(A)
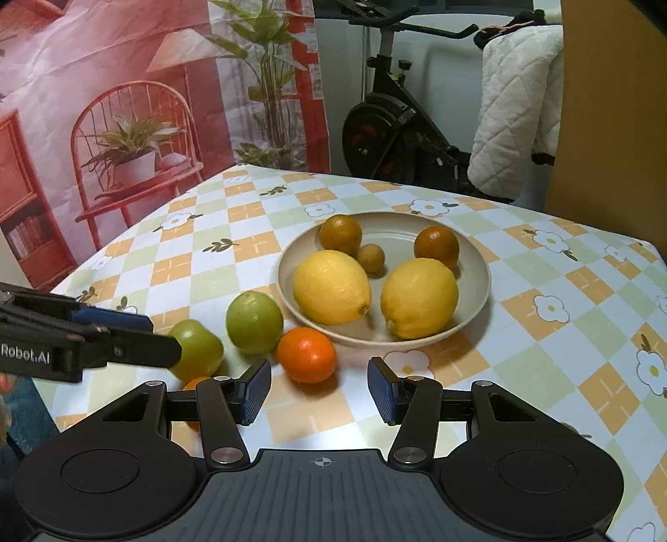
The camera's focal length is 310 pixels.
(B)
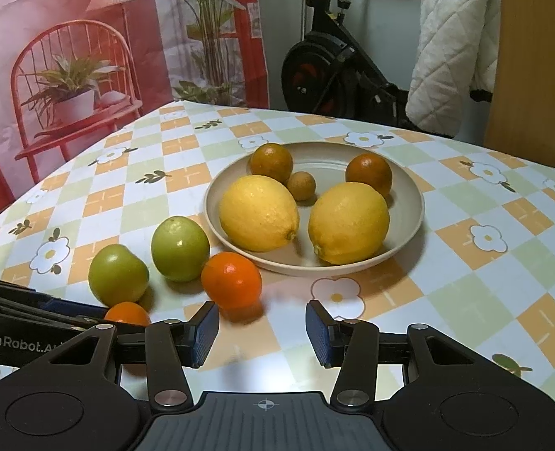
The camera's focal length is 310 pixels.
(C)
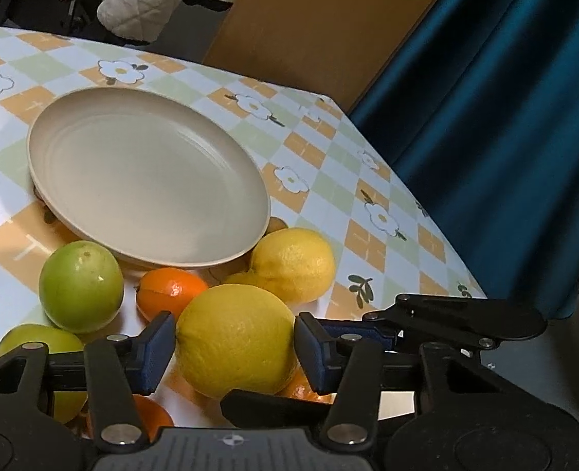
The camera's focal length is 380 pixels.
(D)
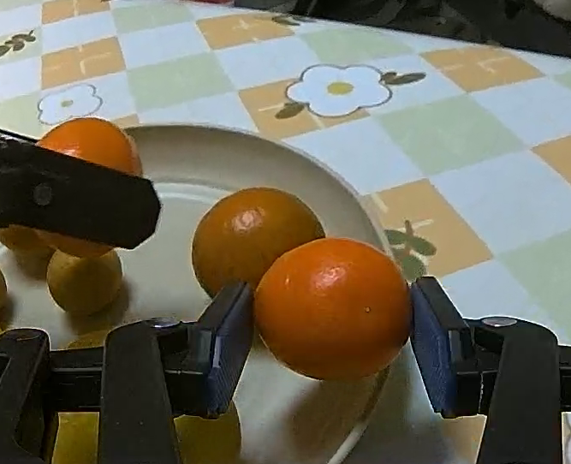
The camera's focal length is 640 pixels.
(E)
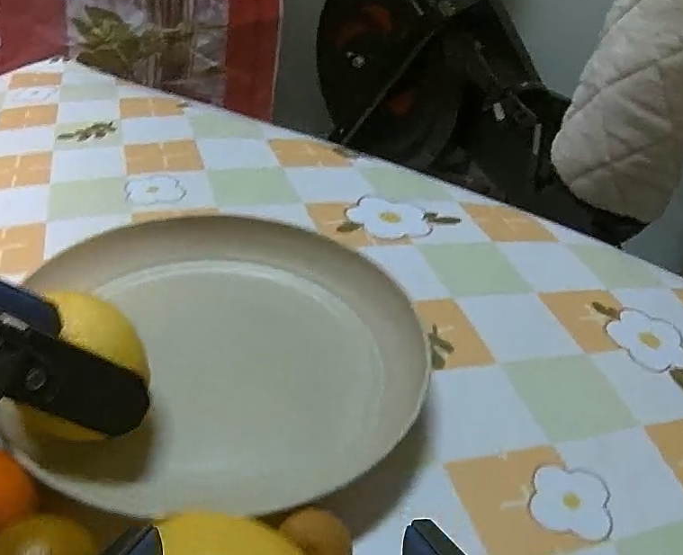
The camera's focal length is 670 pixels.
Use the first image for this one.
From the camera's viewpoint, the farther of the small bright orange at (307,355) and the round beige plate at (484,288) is the round beige plate.
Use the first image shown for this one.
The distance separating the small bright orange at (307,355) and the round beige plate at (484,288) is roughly 6in.
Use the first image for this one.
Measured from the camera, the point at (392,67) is 40in away.
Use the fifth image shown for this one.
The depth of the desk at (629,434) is 12in.
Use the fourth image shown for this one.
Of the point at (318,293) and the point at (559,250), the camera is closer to the point at (318,293).
